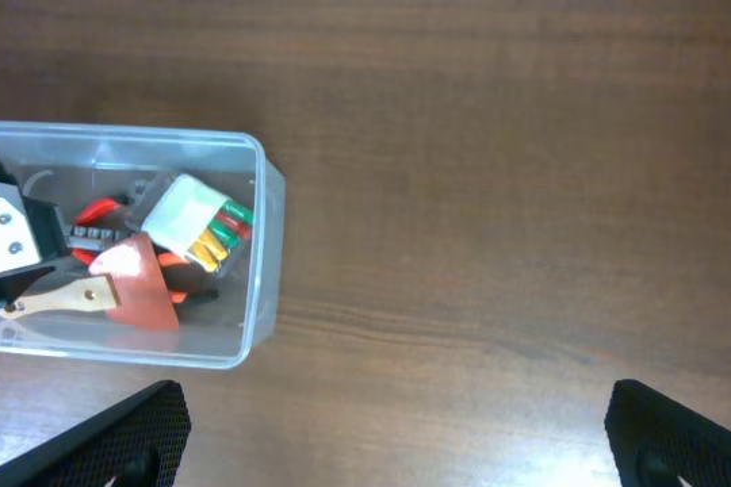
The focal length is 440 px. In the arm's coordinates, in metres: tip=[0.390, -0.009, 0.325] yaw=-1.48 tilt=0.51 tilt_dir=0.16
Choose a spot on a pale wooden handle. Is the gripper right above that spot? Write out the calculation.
Pale wooden handle: at (87, 295)
Where the gripper would land: (407, 307)
Gap right in the picture ~ -0.310 m
Gap up in the picture ~ 0.010 m
Picture right, in the arm's axes = (cos(yaw), sin(yaw)) = (cos(-1.48), sin(-1.48)) = (0.091, -0.996)
Picture up, in the arm's axes = (-sin(yaw), cos(yaw)) = (0.996, 0.091)
Move = gap right * picture right + gap up * picture up = -0.310 * (0.091, -0.996) + 0.010 * (0.996, 0.091) = (-0.018, 0.310) m
New position = tip + move = (0.390, -0.009) + (-0.018, 0.310) = (0.372, 0.301) m
Length of the move = sqrt((-0.018)**2 + 0.310**2) = 0.311 m
Lined up (within 0.02 m)? 0.311 >= 0.02, so no
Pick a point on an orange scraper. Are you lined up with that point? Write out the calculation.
Orange scraper: at (126, 261)
Where the gripper would land: (407, 307)
Gap right in the picture ~ -0.264 m
Gap up in the picture ~ 0.042 m
Picture right, in the arm's axes = (cos(yaw), sin(yaw)) = (cos(-1.48), sin(-1.48)) = (0.091, -0.996)
Picture up, in the arm's axes = (-sin(yaw), cos(yaw)) = (0.996, 0.091)
Move = gap right * picture right + gap up * picture up = -0.264 * (0.091, -0.996) + 0.042 * (0.996, 0.091) = (0.018, 0.267) m
New position = tip + move = (0.390, -0.009) + (0.018, 0.267) = (0.408, 0.258) m
Length of the move = sqrt(0.018**2 + 0.267**2) = 0.268 m
Lined up (within 0.02 m)? 0.268 >= 0.02, so no
